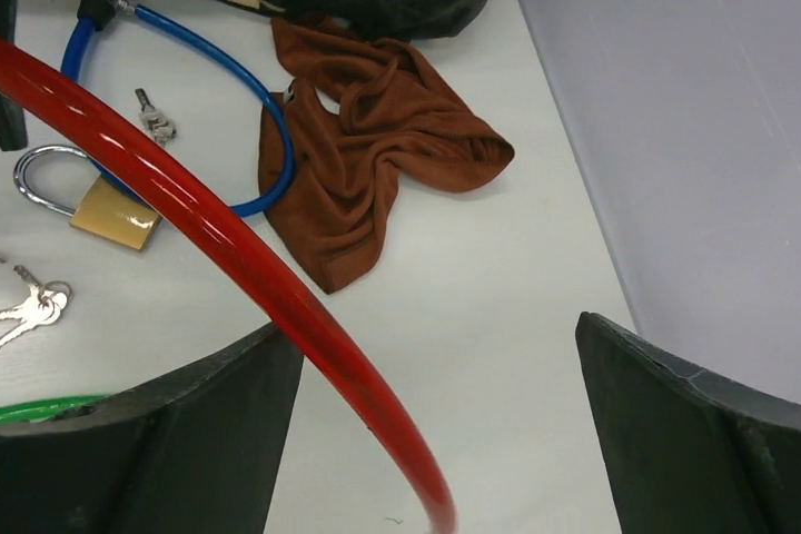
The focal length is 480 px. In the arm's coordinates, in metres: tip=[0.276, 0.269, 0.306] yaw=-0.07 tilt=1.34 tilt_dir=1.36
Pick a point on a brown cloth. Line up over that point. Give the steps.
Brown cloth: pixel (407, 128)
Where the gripper would land: (259, 418)
Gap right in the image ≈ 0.106 m
Gap up in the image ≈ 0.312 m
Image right, in the arm's axes = (cos(yaw), sin(yaw)) = (cos(-0.07), sin(-0.07)) = (0.998, -0.070)
Image up, in the arm's axes = (-sin(yaw), cos(yaw)) = (0.070, 0.998)
Move = gap right × image right + gap up × image up = 0.106 × (0.998, -0.070) + 0.312 × (0.070, 0.998) = (0.128, 0.304) m
Goal = tip + move = (0.276, 0.269) + (0.128, 0.304) = (0.404, 0.573) m
Length of the move = √(0.128² + 0.304²) = 0.330 m
Lined up before moving (within 0.02 m)? 0.330 ≥ 0.02, so no
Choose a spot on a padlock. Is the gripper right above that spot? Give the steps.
Padlock: pixel (109, 216)
Where the gripper would land: (259, 418)
Gap right in the image ≈ -0.134 m
Gap up in the image ≈ 0.140 m
Image right, in the arm's axes = (cos(yaw), sin(yaw)) = (cos(-0.07), sin(-0.07)) = (0.998, -0.070)
Image up, in the arm's axes = (-sin(yaw), cos(yaw)) = (0.070, 0.998)
Move = gap right × image right + gap up × image up = -0.134 × (0.998, -0.070) + 0.140 × (0.070, 0.998) = (-0.124, 0.149) m
Goal = tip + move = (0.276, 0.269) + (-0.124, 0.149) = (0.152, 0.418) m
Length of the move = √((-0.124)² + 0.149²) = 0.194 m
Lined up (within 0.02 m)? 0.194 ≥ 0.02, so no
